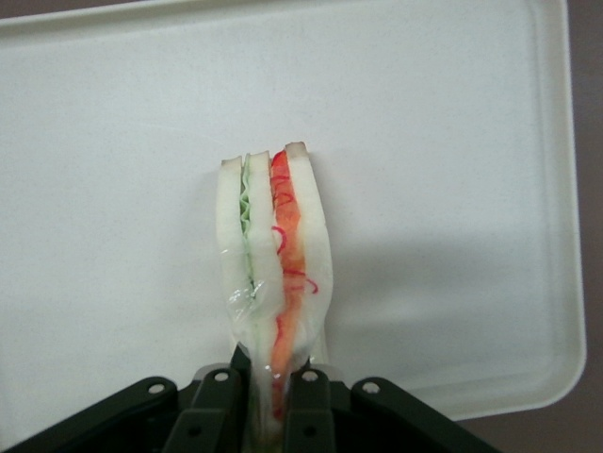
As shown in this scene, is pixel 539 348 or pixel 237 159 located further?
pixel 539 348

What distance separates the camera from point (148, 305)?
0.727 feet

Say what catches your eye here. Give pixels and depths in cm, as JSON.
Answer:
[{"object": "cream tray", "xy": [452, 189], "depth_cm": 22.2}, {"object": "sandwich", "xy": [273, 245], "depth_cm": 14.2}]

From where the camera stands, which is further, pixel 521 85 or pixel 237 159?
pixel 521 85

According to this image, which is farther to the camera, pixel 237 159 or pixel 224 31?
pixel 224 31

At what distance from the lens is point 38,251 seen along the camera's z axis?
0.216 metres

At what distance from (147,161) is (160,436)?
0.155 m

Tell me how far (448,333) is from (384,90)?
15.5 centimetres

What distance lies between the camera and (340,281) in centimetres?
22.5

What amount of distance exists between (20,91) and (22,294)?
11.9 cm

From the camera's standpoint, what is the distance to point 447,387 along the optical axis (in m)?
0.234

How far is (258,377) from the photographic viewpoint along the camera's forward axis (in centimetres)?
12.3

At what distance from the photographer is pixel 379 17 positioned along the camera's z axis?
0.210 metres

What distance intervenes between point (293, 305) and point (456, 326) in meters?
0.143

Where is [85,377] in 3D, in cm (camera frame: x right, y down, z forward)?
(-13.5, 9.0, 22.5)

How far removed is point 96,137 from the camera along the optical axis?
0.691ft

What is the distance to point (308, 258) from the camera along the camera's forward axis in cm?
14.2

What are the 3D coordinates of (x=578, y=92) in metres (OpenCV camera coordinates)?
(0.165, -0.084, 0.218)
